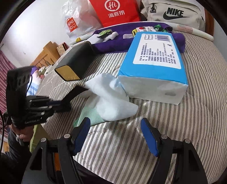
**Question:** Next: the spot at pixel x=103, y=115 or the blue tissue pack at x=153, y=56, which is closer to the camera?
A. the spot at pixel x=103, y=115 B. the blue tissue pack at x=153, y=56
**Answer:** B.

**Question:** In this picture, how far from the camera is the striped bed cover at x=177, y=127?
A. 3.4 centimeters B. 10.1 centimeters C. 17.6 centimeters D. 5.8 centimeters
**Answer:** B.

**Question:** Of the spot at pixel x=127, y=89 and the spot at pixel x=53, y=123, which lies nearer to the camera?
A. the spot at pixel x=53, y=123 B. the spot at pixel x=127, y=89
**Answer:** B.

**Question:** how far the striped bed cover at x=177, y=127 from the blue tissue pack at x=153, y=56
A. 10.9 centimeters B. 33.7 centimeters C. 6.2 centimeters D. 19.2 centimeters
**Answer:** A.

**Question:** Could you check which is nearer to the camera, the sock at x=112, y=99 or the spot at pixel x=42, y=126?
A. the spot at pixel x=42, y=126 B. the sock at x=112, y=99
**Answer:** B.

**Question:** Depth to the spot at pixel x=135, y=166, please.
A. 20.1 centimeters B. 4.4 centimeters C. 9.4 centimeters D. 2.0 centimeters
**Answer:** C.

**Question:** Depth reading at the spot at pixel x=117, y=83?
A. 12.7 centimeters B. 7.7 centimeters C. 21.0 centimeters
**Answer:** A.

